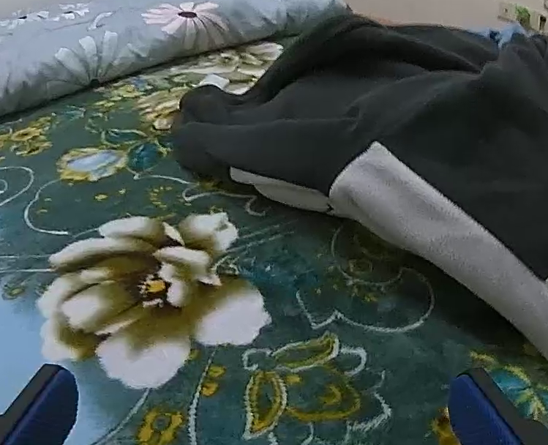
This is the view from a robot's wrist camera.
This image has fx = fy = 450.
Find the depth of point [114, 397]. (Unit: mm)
215 mm
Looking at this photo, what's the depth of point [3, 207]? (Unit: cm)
36.3 cm
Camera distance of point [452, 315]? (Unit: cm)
26.9 cm
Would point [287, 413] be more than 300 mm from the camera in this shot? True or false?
False
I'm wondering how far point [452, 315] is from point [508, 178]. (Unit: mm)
93 mm
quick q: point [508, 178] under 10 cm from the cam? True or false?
False
